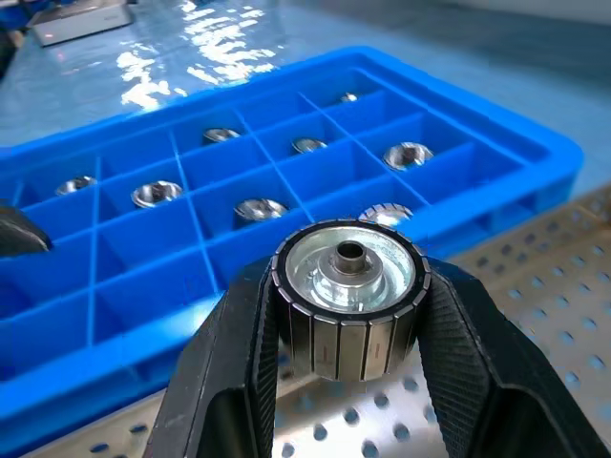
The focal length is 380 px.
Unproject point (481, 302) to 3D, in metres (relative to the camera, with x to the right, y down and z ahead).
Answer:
(0.034, 0.014, 0.071)

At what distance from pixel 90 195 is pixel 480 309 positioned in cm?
25.7

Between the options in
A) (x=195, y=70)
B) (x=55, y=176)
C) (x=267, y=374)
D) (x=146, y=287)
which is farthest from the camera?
(x=195, y=70)

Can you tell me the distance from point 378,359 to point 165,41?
75.4cm

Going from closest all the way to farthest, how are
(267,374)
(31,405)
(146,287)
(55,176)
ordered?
1. (267,374)
2. (31,405)
3. (146,287)
4. (55,176)

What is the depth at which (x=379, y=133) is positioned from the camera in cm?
25.0

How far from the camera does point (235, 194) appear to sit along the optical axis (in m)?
0.236

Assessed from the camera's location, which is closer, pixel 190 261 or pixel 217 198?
pixel 190 261

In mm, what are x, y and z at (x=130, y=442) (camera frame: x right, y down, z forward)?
(-68, 84, 148)

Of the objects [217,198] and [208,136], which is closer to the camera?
[217,198]

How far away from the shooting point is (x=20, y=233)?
0.121m

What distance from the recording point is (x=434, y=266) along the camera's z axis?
8.5 centimetres

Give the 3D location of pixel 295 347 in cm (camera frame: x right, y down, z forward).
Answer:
(-0.1, 2.7, 8.4)

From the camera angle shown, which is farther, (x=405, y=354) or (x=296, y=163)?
(x=296, y=163)

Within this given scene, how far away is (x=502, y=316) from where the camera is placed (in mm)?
68

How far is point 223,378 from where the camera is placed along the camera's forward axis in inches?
2.32

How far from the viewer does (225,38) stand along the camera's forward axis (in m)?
0.624

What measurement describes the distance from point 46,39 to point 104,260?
34.75 inches

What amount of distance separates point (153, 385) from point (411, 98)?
9.43 inches

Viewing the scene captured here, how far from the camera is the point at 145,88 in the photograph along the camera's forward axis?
0.518 m

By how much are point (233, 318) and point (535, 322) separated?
0.551ft

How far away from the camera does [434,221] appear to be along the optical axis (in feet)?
0.527

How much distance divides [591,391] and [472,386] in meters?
0.135
